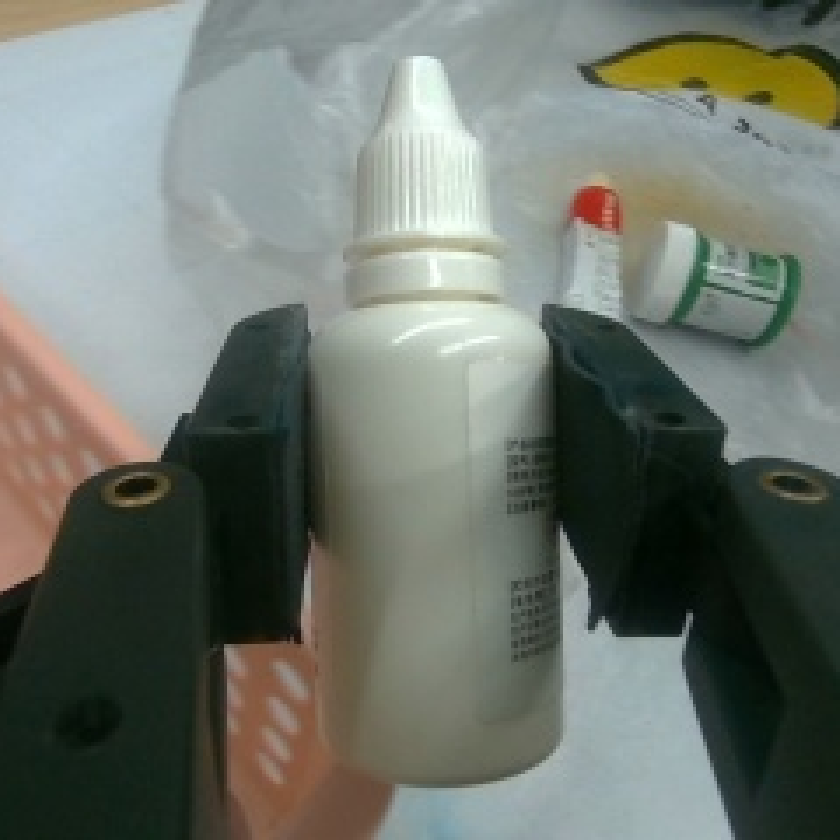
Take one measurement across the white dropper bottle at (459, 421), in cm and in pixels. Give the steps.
True size ≈ 2.6 cm
Edge pixels: (313, 423), (551, 420)
Size in the image = √((551 - 313)² + (423 - 420)²) = 238 px
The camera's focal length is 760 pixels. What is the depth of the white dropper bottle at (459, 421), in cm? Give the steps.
Distance from the camera = focal length × true size / size in the image = 760 × 2.6 / 238 = 8.3 cm
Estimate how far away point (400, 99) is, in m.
0.087
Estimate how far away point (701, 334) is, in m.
0.317
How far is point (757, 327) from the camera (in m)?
0.299
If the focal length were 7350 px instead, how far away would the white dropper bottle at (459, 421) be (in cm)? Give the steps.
Distance from the camera = focal length × true size / size in the image = 7350 × 2.6 / 238 = 80.3 cm
